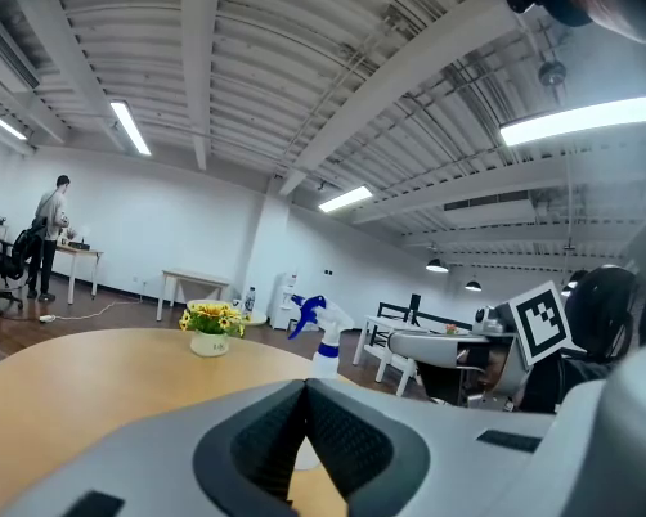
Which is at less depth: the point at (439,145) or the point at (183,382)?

The point at (183,382) is the nearer one.

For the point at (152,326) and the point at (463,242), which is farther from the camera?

The more distant is the point at (463,242).

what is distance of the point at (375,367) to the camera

About 2.60 meters from the camera.

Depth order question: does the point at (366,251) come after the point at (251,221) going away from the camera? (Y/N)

Y

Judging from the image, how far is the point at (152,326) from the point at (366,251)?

Approximately 4.77 meters.

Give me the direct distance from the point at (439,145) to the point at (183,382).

Straight line: 3.29 meters.

